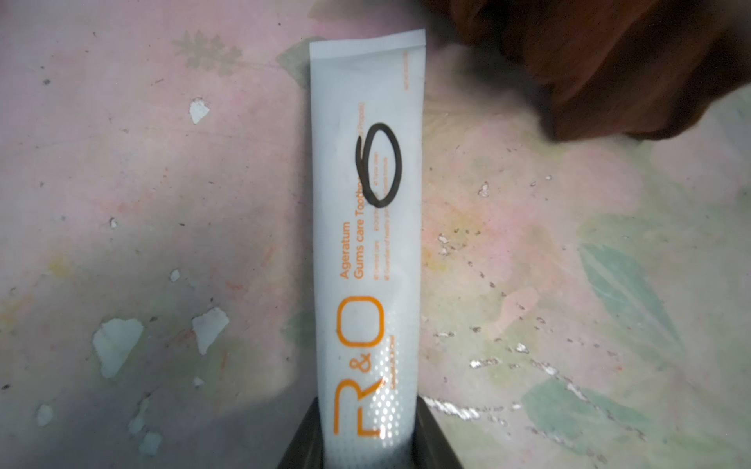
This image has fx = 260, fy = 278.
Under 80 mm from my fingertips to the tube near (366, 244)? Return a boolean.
true

